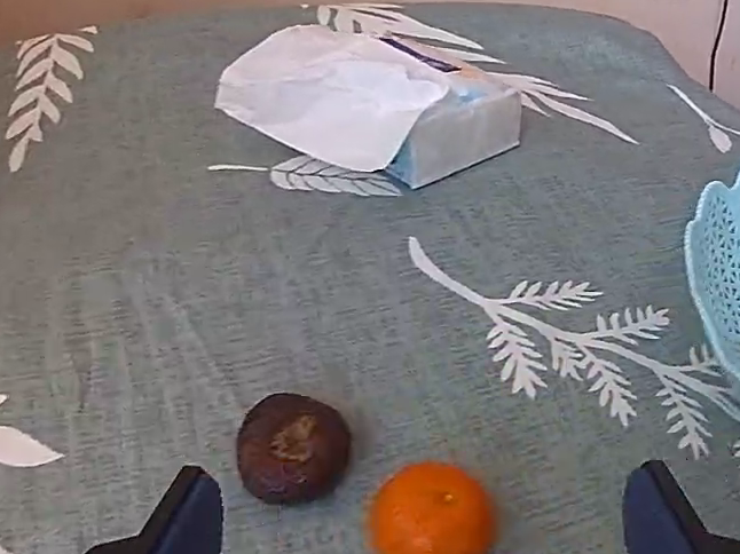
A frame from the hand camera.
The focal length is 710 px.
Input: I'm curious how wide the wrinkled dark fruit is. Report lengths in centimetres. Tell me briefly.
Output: 4.0 cm or so.
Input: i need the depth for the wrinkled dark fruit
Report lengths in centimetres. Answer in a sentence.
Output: It's roughly 23.2 cm from the lens.
